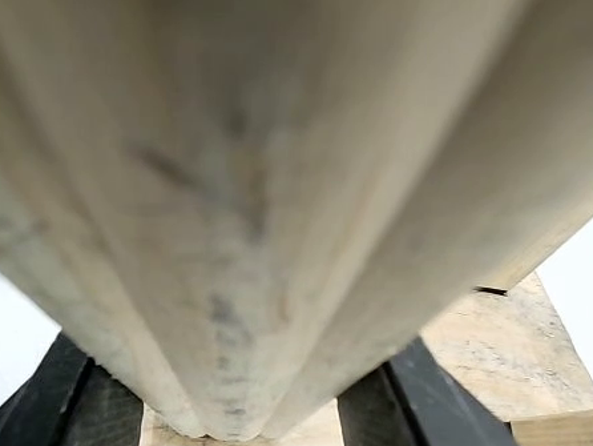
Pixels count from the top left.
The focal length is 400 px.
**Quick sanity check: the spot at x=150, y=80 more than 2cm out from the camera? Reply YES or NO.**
YES

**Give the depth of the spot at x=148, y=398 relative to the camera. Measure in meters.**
0.073m

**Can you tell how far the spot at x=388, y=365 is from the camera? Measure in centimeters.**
6.6cm

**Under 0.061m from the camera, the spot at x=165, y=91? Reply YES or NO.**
YES

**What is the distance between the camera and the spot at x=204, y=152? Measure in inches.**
1.4in

